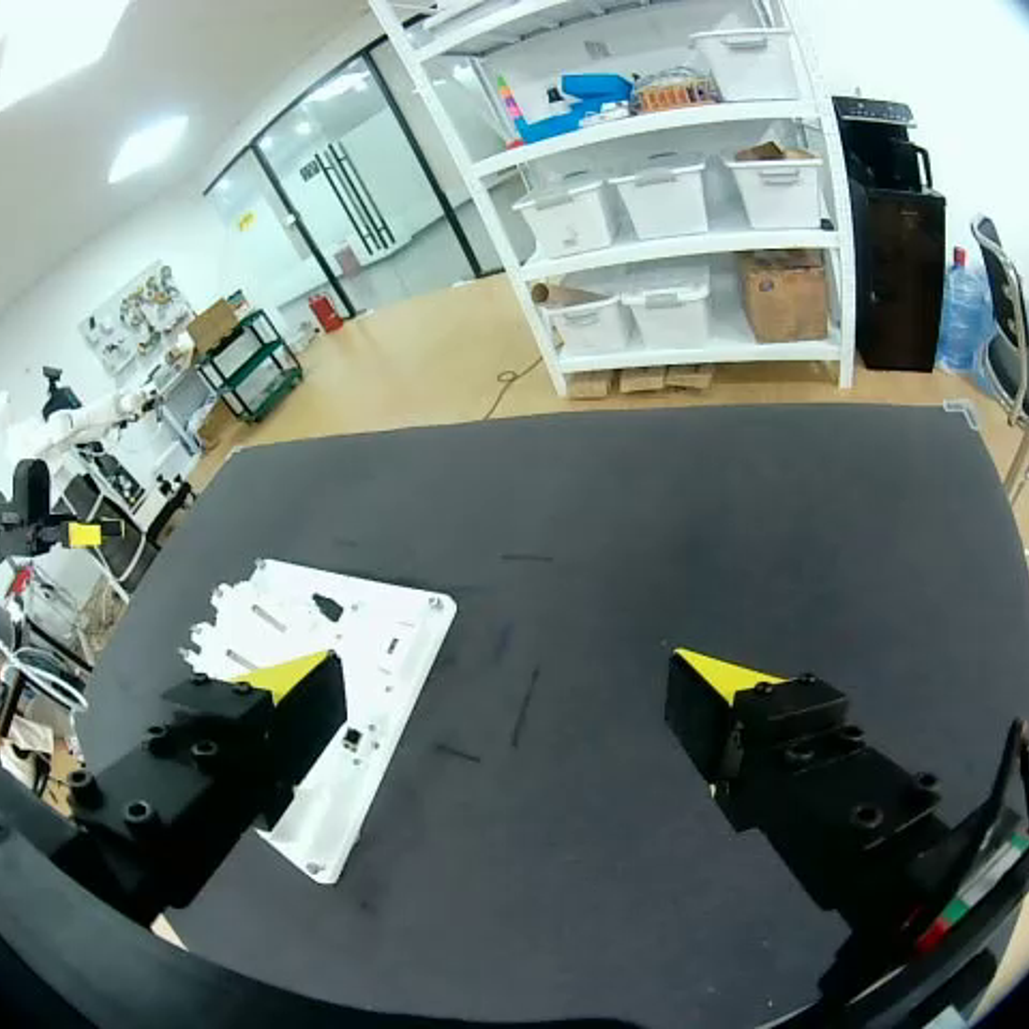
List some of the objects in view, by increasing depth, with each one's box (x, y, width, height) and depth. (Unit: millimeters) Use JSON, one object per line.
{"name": "white plastic panel", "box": [182, 560, 275, 323], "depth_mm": 353}
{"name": "white storage bin", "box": [725, 156, 96, 73], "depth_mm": 877}
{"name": "white storage bin", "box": [609, 152, 98, 88], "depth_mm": 1037}
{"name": "white metal shelf", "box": [521, 208, 319, 71], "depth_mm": 1050}
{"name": "cardboard box", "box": [740, 249, 90, 94], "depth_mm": 1121}
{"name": "white storage bin", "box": [512, 172, 103, 85], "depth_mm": 1189}
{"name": "white storage bin", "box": [622, 264, 88, 85], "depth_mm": 1307}
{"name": "cardboard box", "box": [665, 364, 49, 26], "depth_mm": 1436}
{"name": "white storage bin", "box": [545, 277, 87, 77], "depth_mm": 1462}
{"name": "cardboard box", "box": [620, 367, 47, 27], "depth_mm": 1513}
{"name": "cardboard box", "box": [566, 371, 49, 28], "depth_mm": 1628}
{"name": "cardboard box", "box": [187, 300, 51, 58], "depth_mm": 2505}
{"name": "cardboard box", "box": [195, 401, 39, 51], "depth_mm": 2980}
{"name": "red fire extinguisher", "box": [309, 294, 34, 38], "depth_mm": 3203}

